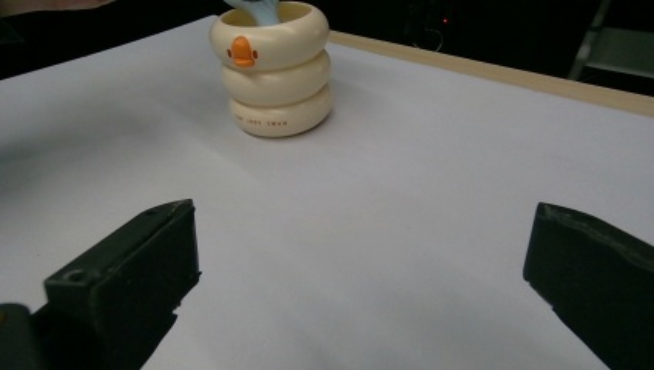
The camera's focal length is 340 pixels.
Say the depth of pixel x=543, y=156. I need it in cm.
26.7cm.

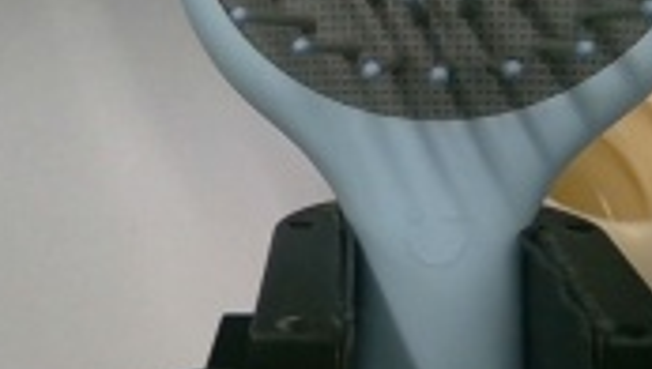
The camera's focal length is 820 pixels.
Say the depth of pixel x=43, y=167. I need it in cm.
33.8cm.

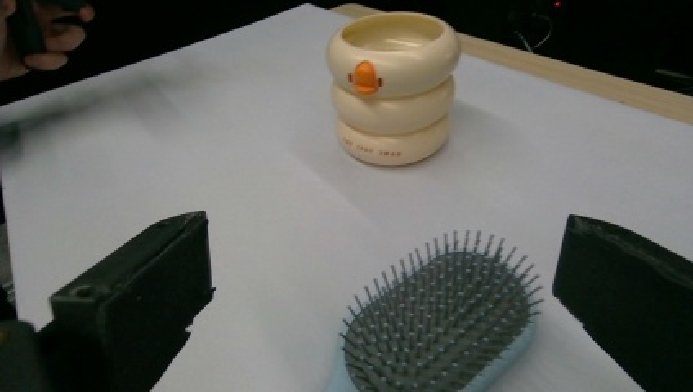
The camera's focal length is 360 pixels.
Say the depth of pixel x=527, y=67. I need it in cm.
45.0cm.

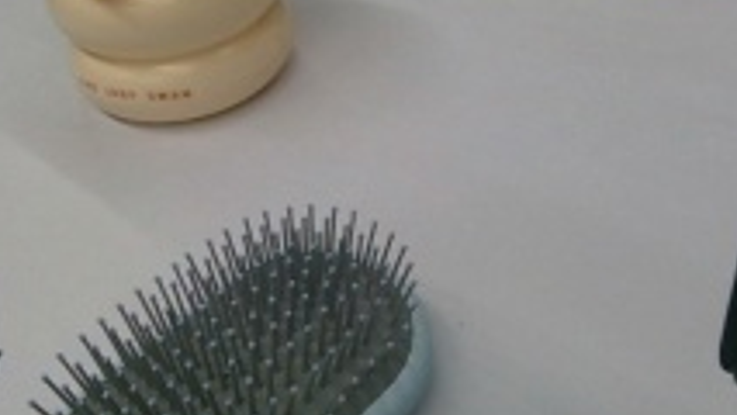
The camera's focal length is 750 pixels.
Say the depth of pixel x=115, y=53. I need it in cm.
29.0cm.

